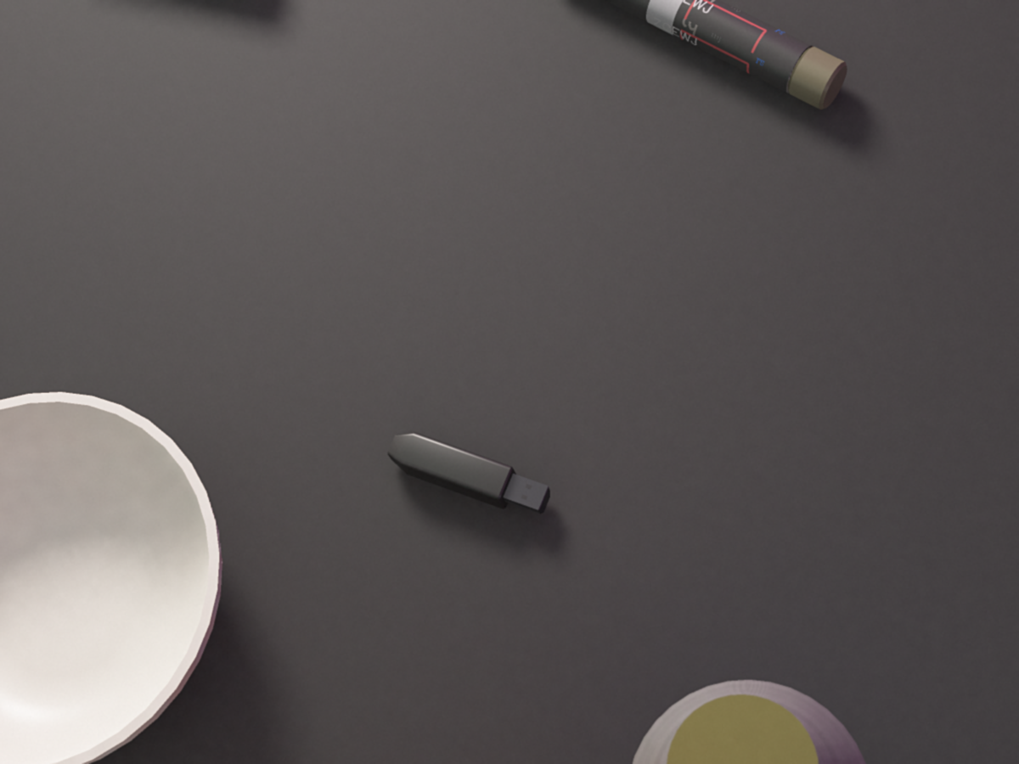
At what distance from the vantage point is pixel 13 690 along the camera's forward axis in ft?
1.816

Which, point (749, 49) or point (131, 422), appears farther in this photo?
point (749, 49)

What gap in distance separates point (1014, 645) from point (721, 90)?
201 millimetres

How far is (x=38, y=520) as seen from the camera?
572 millimetres

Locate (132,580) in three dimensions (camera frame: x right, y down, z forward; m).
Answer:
(-0.117, 0.061, 0.560)

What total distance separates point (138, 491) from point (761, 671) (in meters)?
0.199

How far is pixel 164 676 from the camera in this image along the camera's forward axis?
0.538 meters

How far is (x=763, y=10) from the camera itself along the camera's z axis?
1.971ft

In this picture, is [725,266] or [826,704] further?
[725,266]

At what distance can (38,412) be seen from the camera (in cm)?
55.6

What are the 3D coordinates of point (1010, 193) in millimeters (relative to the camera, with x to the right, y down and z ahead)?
(156, -59, 565)

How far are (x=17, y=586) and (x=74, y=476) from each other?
38mm

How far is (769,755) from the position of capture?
0.358 metres

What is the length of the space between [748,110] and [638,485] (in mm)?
131

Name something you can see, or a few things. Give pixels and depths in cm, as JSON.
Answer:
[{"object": "plug", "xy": [466, 473], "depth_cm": 54.7}]

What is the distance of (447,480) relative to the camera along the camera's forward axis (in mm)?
548

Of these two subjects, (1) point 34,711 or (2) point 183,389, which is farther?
(2) point 183,389

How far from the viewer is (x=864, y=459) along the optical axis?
54.3 centimetres
